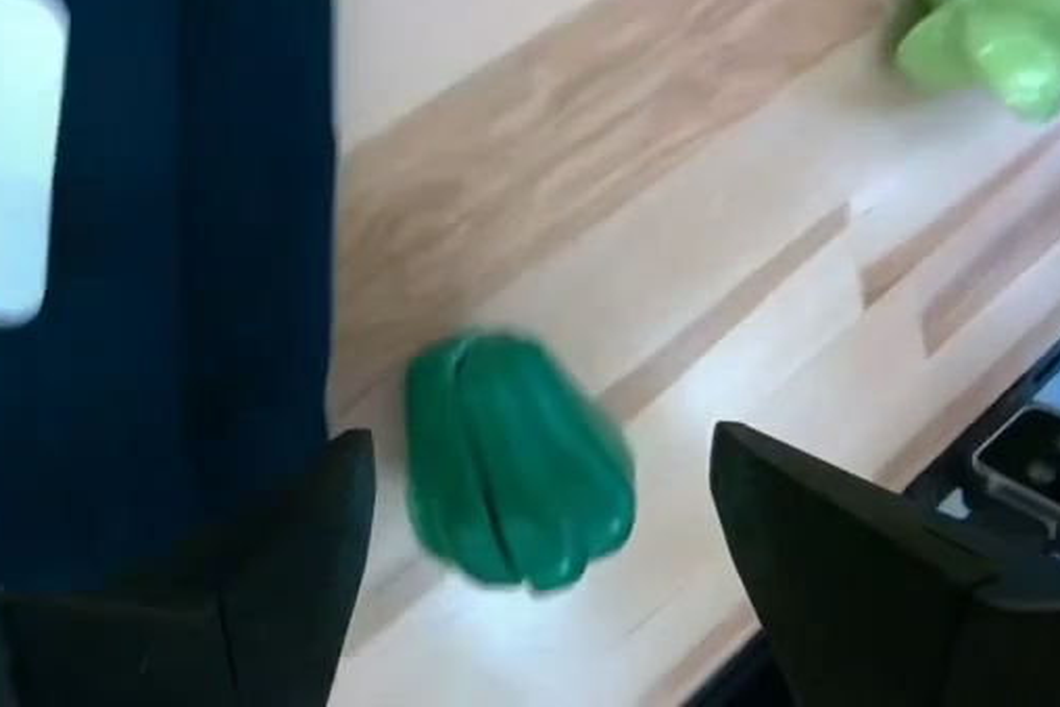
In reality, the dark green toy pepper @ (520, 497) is 45 mm wide.
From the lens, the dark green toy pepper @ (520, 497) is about 129 mm away.
